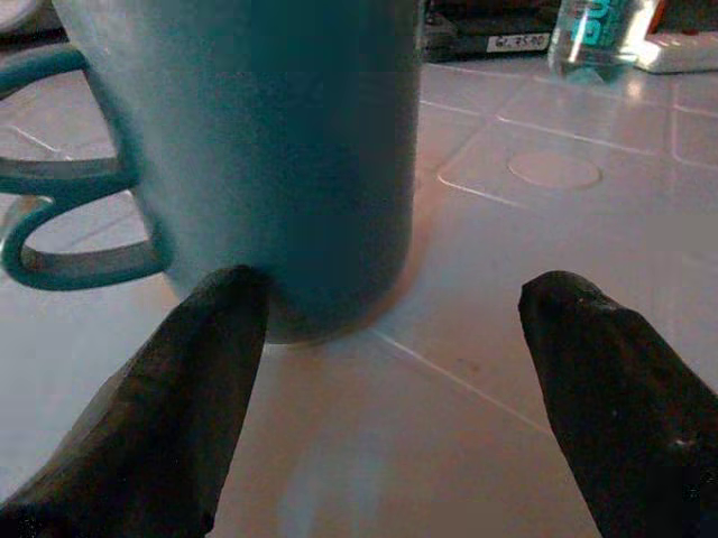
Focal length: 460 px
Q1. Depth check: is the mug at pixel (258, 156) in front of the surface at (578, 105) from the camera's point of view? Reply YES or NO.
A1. YES.

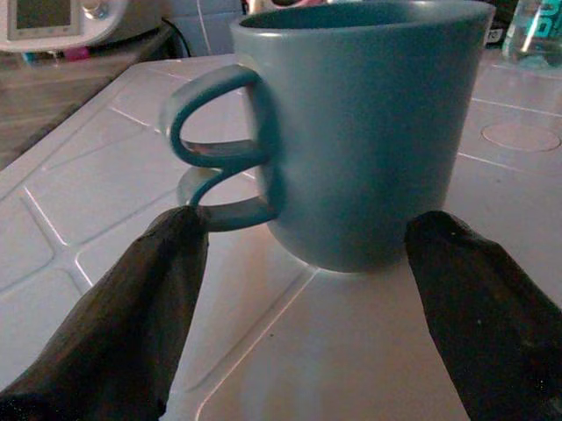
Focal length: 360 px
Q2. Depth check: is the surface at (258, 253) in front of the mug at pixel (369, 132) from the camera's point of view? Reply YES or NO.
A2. NO.

